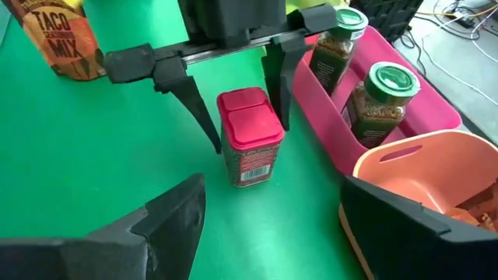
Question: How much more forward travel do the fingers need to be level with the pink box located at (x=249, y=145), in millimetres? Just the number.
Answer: 100

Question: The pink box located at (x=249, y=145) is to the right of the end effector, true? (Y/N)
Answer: N

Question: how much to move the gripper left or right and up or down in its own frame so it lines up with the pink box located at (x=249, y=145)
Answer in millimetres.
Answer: 13 to the left; 22 down

